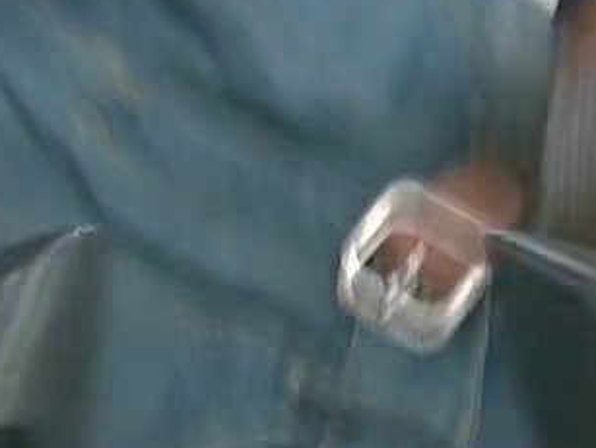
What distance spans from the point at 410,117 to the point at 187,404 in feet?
0.488

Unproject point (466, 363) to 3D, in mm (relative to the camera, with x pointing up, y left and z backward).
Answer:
(-46, -55, -253)

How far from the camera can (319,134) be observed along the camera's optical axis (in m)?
0.297

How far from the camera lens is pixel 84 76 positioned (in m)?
0.284

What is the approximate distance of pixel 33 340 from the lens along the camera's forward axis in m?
0.067

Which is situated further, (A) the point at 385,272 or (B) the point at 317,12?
(B) the point at 317,12

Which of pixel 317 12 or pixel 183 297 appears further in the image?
pixel 317 12

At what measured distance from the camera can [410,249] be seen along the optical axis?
25.4cm

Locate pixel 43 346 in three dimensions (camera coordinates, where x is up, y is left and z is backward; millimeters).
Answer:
(-11, 23, -68)

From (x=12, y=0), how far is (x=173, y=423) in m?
0.184

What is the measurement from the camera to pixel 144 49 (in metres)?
0.301

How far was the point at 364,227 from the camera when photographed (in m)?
0.263

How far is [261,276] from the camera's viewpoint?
25.6 centimetres

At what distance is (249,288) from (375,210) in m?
0.052

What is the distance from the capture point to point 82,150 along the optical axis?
266 millimetres

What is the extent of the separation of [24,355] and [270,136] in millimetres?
232

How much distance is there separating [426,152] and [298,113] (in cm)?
5.1

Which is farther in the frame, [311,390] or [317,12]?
[317,12]

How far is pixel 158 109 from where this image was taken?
283mm

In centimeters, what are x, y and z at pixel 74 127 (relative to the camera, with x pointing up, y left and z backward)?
(3.5, 8.0, -27.0)

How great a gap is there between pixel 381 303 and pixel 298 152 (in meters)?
0.071
